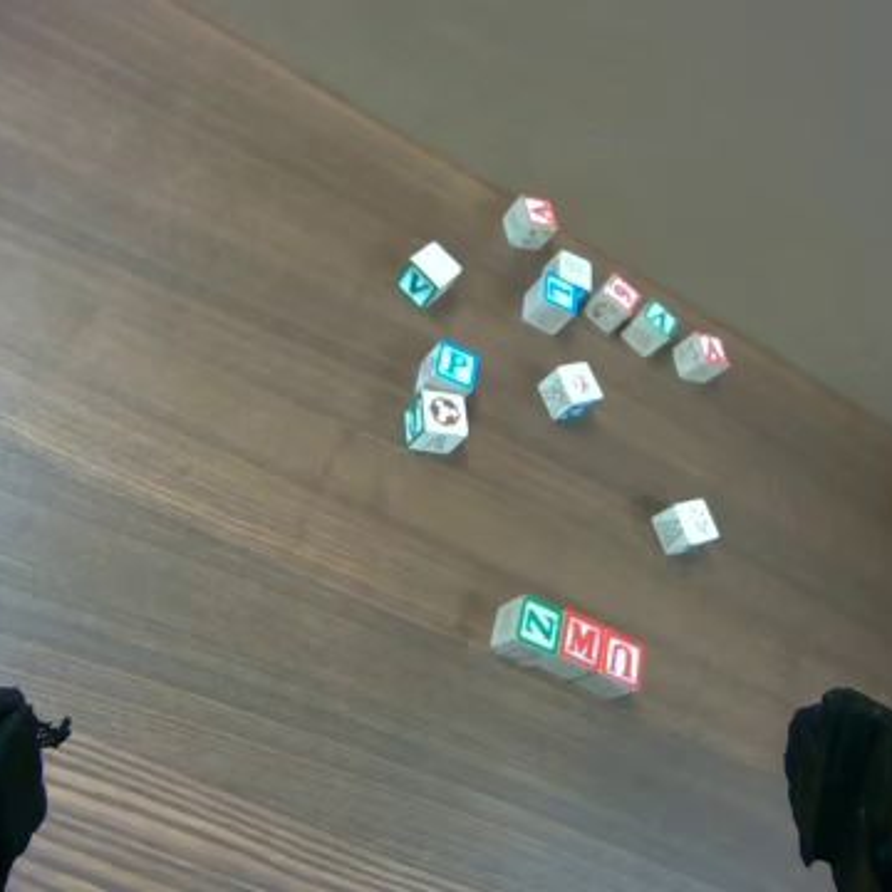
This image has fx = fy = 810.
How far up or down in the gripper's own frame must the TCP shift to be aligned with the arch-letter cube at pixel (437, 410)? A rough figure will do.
down 13cm

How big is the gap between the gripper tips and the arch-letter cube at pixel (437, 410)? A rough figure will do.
42cm

